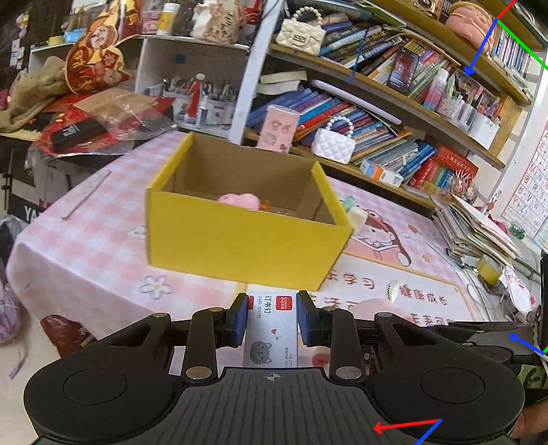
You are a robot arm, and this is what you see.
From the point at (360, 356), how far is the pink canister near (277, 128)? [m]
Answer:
0.612 m
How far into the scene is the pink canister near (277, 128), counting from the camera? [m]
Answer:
0.597 m
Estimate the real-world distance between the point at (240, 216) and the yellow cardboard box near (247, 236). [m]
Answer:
0.028 m
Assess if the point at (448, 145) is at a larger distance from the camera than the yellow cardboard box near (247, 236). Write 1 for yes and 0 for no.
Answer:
1
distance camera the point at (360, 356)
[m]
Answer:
0.067 m
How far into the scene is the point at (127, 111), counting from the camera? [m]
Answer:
0.567 m
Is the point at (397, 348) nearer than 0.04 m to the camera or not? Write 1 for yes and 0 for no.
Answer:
0
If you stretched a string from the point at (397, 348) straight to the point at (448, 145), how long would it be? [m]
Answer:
1.091 m
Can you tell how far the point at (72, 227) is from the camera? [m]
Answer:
0.308 m
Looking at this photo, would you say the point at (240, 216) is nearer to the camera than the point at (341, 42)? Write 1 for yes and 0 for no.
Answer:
1
